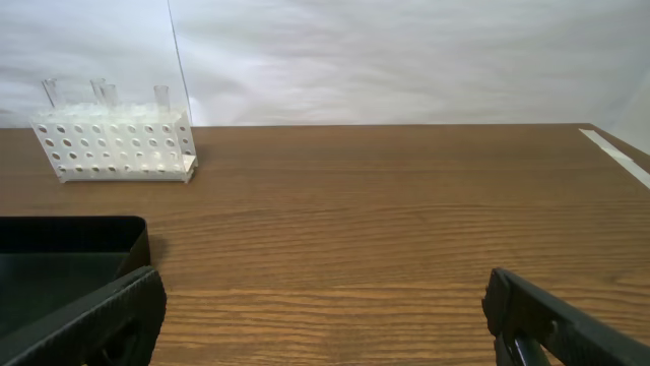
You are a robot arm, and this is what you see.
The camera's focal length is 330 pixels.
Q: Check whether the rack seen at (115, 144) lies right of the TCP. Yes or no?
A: No.
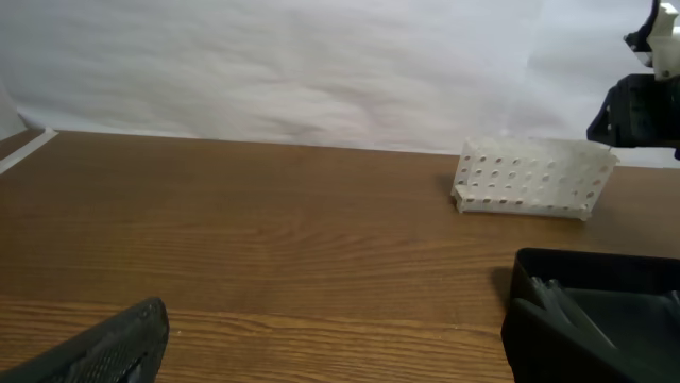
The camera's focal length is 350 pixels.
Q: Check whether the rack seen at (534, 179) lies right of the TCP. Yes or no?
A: Yes.
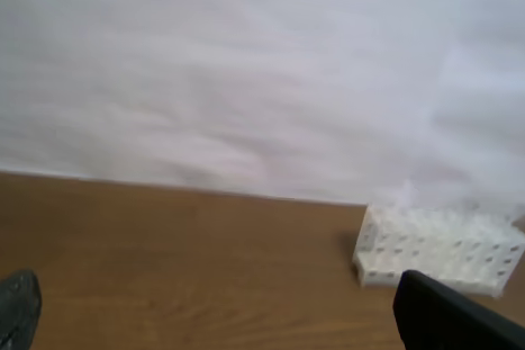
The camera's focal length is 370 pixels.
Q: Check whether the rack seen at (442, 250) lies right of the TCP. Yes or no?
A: Yes.
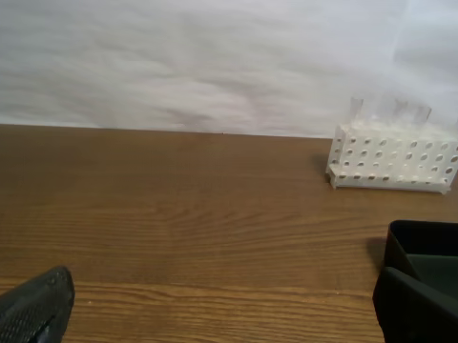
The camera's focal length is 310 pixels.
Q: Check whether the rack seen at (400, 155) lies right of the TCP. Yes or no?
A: Yes.
